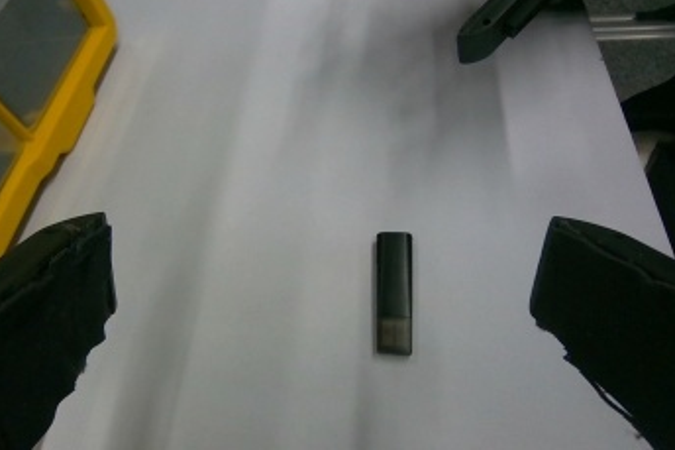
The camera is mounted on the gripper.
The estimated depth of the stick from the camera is 20.6 centimetres.
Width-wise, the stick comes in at 1.7 centimetres.
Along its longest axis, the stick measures 6.0 centimetres.
